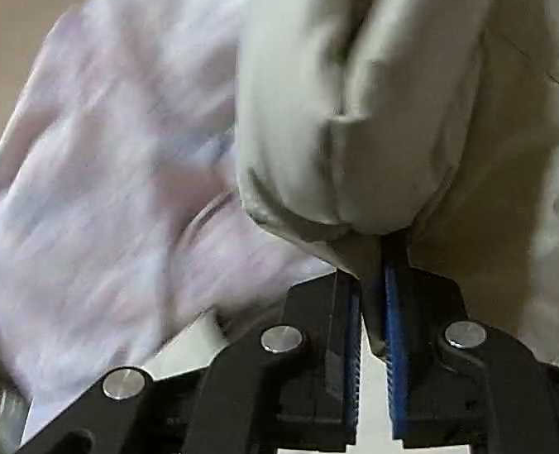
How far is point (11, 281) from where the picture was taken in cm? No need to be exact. 72
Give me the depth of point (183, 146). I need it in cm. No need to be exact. 50
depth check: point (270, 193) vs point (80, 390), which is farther point (80, 390)
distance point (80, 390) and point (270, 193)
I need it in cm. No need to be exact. 72
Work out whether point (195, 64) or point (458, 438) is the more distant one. point (195, 64)
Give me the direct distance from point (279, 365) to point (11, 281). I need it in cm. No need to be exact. 77
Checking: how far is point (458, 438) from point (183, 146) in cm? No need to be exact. 46
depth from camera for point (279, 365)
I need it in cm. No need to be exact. 8
